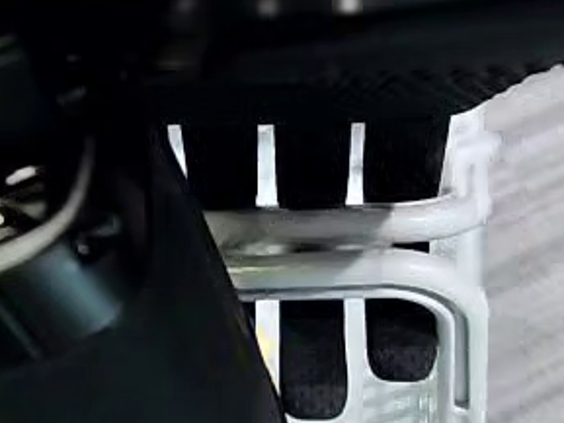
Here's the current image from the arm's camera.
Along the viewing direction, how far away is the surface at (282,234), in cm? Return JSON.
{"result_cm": 10.9}
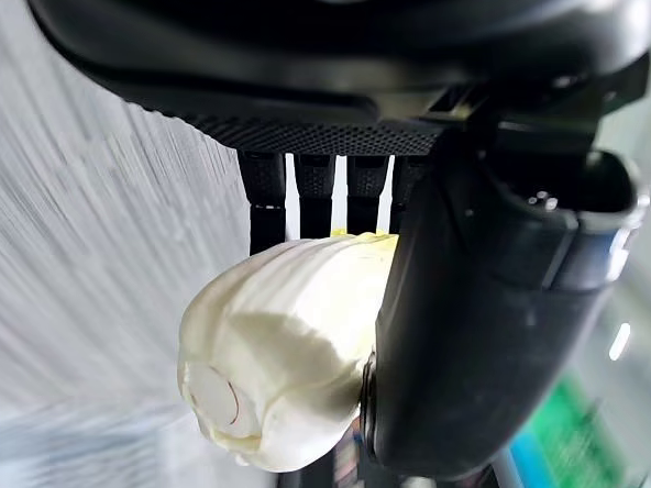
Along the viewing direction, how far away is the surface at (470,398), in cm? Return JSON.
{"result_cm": 5.9}
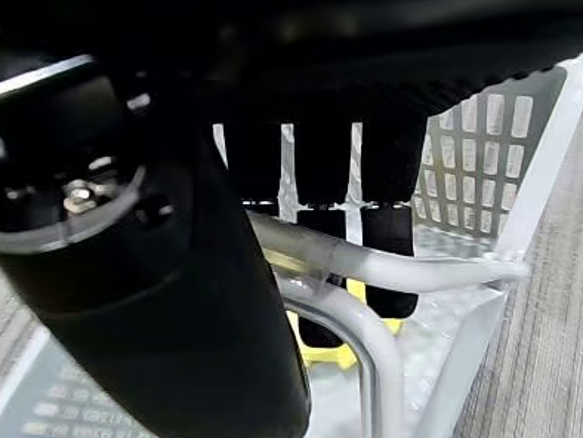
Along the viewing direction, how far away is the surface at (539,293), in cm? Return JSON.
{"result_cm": 59.6}
